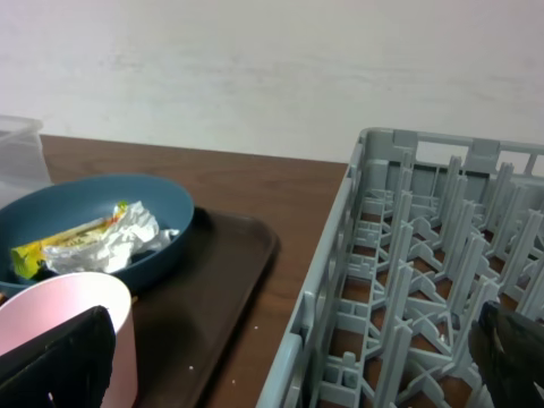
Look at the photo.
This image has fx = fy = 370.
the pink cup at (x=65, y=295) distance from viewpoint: 0.234 m.
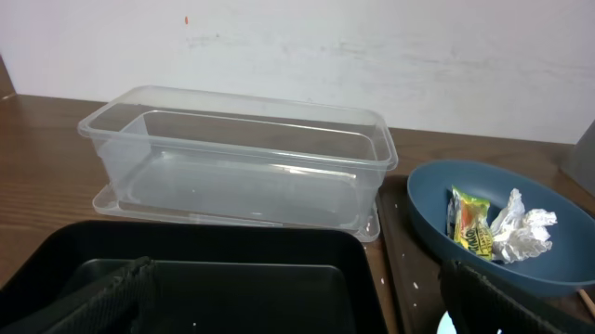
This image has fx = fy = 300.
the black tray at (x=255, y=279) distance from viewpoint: 0.278 m.
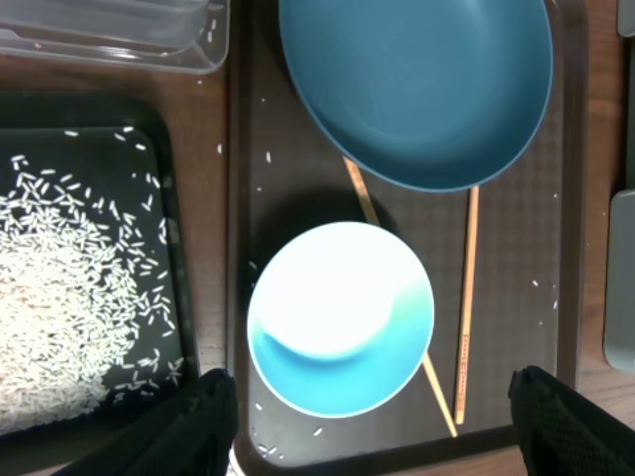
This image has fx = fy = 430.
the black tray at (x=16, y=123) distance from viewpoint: 0.232 m.
